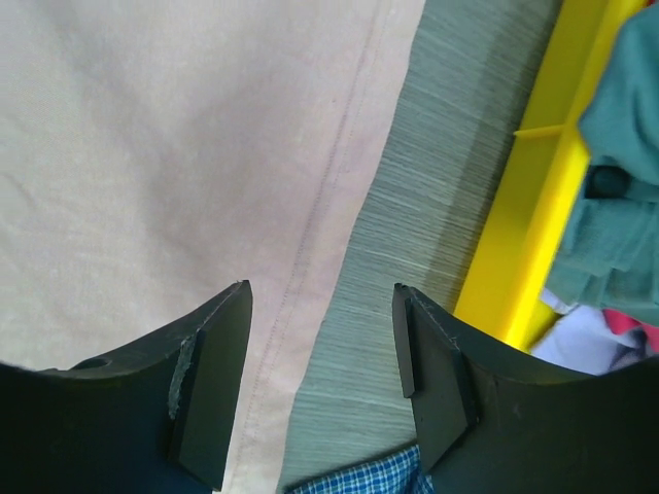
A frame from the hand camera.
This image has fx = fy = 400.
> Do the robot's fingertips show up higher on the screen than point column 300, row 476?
Yes.
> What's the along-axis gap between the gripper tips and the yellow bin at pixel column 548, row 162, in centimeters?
Roughly 9.2 centimeters.
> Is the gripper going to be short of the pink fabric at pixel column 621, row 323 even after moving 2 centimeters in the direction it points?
yes
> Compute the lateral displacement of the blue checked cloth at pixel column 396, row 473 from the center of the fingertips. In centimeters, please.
Best guess: 4.4 centimeters right.
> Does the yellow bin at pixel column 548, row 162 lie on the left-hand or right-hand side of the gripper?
For the yellow bin at pixel column 548, row 162, it's right.
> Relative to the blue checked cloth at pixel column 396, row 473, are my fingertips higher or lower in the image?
The fingertips are higher in the image.
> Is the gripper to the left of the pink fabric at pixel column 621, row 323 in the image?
yes
